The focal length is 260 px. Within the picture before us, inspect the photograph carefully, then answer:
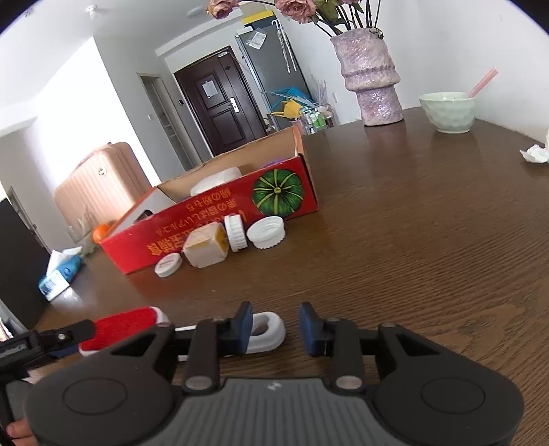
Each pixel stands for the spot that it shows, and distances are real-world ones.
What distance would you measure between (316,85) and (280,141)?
84.99 inches

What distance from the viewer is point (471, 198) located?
20.1 cm

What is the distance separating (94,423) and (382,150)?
1.491 feet

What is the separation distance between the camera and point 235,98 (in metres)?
4.076

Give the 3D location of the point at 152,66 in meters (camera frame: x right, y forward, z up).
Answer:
(-2.007, 3.022, 2.963)

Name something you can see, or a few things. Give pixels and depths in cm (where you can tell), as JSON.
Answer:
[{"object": "red cardboard box", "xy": [220, 216]}, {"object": "blue tissue pack", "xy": [60, 276], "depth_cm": 46.0}, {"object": "pale green bowl", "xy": [448, 112], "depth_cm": 31.4}]

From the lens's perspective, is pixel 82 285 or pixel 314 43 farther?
pixel 314 43

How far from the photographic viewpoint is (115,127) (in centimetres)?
226.9

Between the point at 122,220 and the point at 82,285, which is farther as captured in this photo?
the point at 82,285

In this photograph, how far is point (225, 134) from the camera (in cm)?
444.8

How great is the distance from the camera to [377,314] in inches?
6.11

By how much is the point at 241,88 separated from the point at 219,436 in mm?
4943

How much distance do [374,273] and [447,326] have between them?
0.073 meters

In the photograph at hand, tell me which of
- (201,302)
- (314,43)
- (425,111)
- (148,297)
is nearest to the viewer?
(201,302)

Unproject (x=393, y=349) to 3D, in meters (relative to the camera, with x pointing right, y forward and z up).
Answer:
(0.037, 0.070, -0.032)

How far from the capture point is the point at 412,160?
0.313m

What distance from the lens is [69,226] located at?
0.621 metres

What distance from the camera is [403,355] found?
0.065 metres
